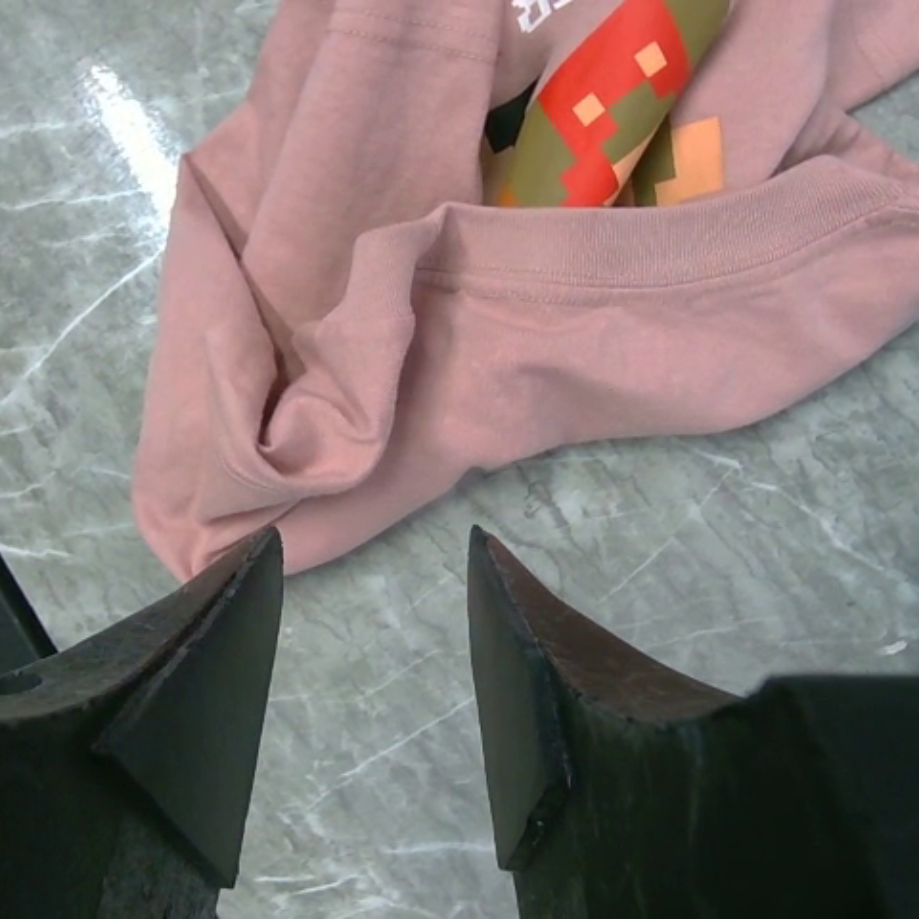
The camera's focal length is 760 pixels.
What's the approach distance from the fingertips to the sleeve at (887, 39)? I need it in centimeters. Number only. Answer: 17.7
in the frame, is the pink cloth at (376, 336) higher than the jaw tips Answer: yes
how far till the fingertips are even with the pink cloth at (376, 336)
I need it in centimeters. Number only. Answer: 7.7
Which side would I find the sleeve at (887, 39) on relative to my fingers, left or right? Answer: right
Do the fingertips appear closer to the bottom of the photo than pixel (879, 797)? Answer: no
